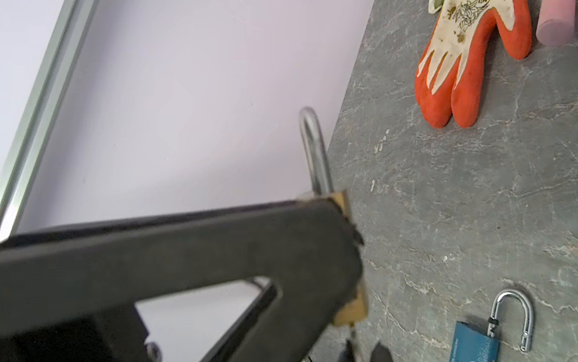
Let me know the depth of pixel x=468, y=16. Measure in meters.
0.362
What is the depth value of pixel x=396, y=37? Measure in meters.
0.519
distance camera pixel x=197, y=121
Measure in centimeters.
62.4
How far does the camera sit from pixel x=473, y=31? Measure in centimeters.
34.3
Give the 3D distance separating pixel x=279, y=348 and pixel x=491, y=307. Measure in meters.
0.277
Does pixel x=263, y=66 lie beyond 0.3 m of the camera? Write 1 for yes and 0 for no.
1
